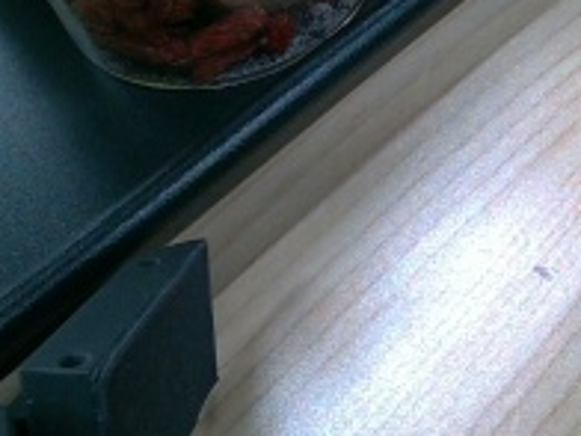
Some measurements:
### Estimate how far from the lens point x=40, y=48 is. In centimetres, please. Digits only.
14.4

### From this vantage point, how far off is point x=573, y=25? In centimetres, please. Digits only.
13.8

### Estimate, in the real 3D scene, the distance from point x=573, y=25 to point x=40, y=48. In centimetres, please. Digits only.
11.5

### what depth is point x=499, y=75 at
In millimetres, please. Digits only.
134

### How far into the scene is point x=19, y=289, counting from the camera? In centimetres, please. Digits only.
10.2

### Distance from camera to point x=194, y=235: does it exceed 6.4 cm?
yes

